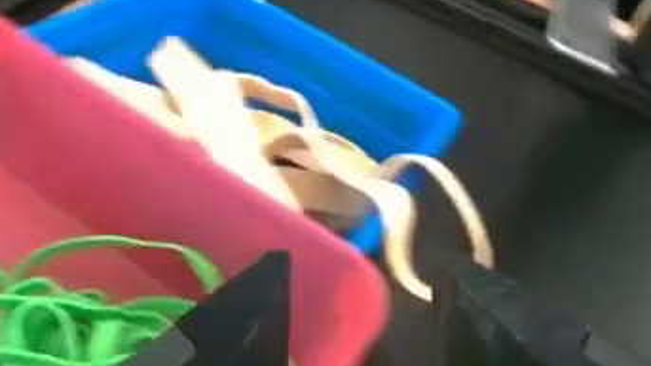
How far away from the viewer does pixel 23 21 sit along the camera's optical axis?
1.023 feet

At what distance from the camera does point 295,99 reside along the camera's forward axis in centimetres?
26.7

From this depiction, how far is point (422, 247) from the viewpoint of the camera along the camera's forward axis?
29.7 centimetres

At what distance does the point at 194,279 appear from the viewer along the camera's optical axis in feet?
0.71

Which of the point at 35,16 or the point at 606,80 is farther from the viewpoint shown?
the point at 606,80

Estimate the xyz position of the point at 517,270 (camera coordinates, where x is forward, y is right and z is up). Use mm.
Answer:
(302, 93, -42)

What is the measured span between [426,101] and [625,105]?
25.5 centimetres

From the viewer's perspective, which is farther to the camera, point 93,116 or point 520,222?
point 520,222

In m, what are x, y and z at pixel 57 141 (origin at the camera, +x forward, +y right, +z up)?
(0.221, -0.098, 0.015)

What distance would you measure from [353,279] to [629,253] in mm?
221

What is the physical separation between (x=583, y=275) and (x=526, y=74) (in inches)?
7.25

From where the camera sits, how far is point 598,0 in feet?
1.79

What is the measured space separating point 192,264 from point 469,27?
336 mm

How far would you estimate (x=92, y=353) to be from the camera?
0.18m

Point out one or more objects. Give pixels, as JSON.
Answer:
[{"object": "blue basket", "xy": [264, 63]}]

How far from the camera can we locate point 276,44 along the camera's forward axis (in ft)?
0.98

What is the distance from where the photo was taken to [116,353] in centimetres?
18.6

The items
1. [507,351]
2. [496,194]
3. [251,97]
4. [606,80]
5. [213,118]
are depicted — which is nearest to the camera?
[507,351]
